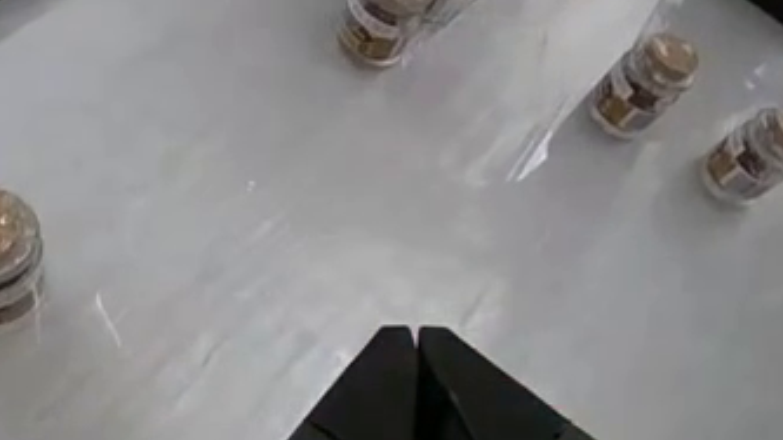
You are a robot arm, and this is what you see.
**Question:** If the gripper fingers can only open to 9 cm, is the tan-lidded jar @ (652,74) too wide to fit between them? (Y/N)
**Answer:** N.

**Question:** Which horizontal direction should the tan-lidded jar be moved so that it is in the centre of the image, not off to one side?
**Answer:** Left.

